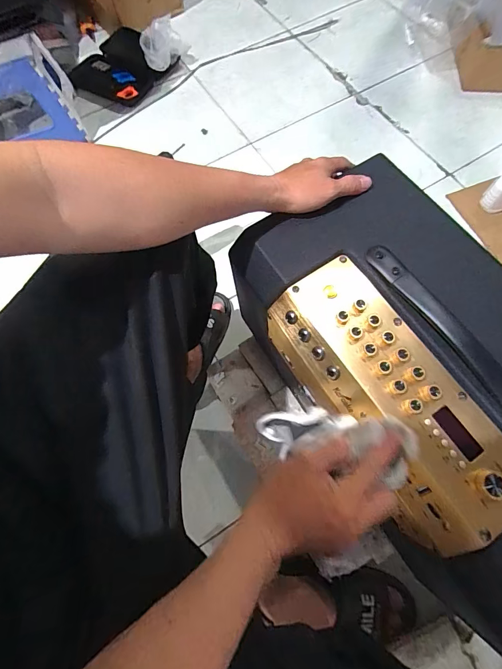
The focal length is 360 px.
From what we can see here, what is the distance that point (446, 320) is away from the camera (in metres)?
0.38

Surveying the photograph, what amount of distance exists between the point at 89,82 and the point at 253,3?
0.75 meters

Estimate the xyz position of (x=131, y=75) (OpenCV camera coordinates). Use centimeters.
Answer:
(-38.8, -84.2, 106.5)

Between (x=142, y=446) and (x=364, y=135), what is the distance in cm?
106.5

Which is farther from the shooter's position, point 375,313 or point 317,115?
point 317,115

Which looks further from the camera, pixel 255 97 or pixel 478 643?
pixel 255 97

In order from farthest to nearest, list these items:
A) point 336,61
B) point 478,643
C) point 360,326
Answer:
1. point 336,61
2. point 478,643
3. point 360,326

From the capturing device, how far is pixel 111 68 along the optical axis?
109.7 cm

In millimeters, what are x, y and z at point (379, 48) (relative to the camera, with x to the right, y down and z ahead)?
(456, -1014, 1154)

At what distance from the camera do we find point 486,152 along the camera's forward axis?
97.3cm

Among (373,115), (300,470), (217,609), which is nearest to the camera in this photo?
(217,609)

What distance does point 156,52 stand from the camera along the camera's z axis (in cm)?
101.7

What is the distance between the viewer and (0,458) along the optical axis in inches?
12.28

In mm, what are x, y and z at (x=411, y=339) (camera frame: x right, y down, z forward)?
(167, 2, 383)

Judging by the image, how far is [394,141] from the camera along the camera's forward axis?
39.41 inches

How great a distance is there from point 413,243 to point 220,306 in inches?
18.86

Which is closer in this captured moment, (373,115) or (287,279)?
(287,279)

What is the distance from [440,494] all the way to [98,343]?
0.34 meters

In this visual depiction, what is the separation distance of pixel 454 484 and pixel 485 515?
0.03 metres

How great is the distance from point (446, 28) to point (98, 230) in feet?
4.76

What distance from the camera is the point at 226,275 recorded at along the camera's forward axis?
37.38 inches

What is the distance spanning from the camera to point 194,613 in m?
0.29

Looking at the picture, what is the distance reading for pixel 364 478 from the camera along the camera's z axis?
337 mm
